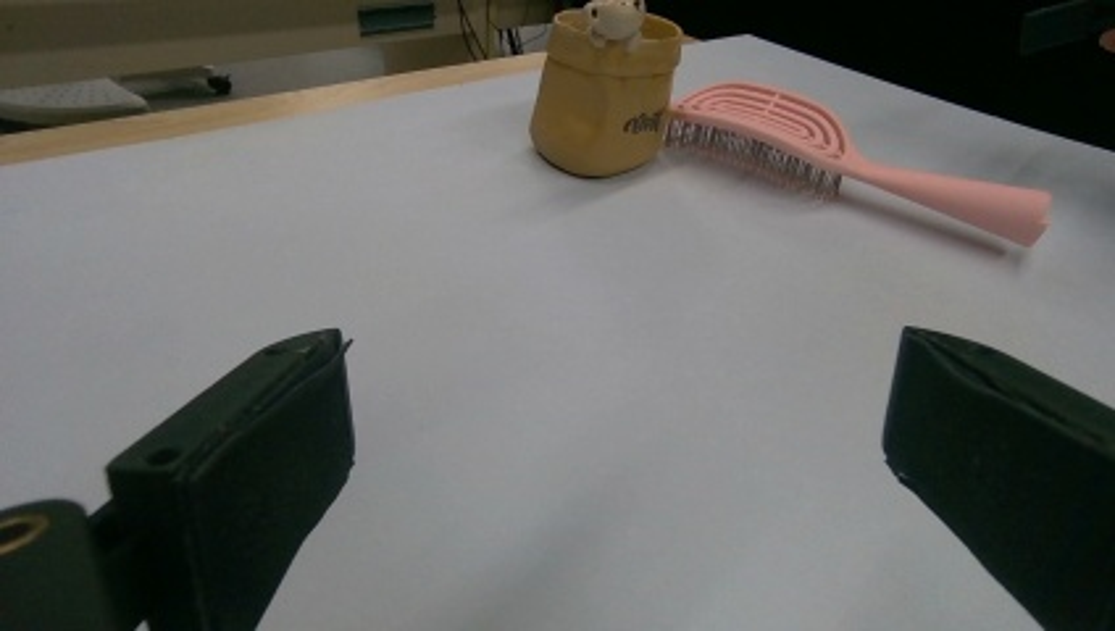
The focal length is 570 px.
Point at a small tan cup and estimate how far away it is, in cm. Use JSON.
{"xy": [606, 85], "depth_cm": 30.6}
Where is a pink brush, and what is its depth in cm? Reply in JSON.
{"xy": [761, 127], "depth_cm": 34.5}
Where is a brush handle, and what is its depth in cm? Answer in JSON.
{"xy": [1005, 209], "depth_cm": 30.8}
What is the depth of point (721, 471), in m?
0.189
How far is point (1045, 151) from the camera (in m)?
0.463
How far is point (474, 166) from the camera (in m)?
0.339
